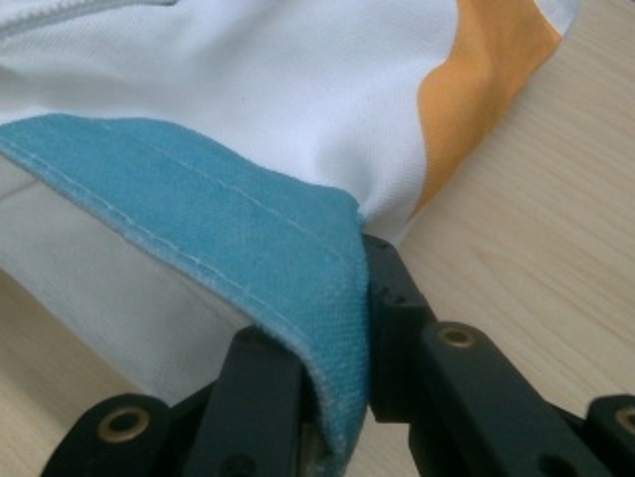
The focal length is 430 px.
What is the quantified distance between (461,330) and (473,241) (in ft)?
0.437

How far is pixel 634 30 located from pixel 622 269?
0.256 m

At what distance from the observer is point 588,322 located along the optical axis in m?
0.193

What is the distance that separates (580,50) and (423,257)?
24.4cm

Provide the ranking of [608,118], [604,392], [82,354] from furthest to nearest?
[608,118] → [604,392] → [82,354]

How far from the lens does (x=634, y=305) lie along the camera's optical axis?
0.676ft

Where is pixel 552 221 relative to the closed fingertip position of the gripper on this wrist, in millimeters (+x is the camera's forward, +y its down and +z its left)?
(108, -17, -114)

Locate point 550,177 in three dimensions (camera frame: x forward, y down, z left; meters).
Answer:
(0.237, -0.033, -0.125)

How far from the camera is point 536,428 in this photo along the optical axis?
54mm

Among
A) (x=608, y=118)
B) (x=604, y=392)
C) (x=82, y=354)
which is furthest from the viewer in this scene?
(x=608, y=118)

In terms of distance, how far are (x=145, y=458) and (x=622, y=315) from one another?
218mm

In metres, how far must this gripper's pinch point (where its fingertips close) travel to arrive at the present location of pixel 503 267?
0.115

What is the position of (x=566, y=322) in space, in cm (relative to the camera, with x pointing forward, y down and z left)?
(19.0, 3.6, -10.7)

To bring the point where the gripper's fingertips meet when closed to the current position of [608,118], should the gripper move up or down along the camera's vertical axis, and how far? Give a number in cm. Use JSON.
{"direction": "up", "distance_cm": 8.5}

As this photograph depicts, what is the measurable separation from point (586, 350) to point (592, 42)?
0.262 meters

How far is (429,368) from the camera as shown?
6.8cm

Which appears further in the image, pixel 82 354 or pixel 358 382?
pixel 82 354

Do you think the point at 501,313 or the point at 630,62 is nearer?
the point at 501,313

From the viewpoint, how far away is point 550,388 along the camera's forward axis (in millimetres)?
172

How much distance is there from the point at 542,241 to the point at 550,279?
0.067 ft

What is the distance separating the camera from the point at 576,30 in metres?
0.336

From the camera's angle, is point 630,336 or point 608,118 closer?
point 630,336

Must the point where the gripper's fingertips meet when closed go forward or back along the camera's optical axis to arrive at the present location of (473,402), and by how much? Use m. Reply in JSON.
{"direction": "back", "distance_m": 0.055}

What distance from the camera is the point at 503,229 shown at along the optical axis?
208mm

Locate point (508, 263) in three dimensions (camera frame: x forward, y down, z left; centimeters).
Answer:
(19.8, 1.1, -8.6)

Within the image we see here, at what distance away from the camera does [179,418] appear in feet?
0.197

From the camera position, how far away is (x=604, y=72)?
1.029 ft
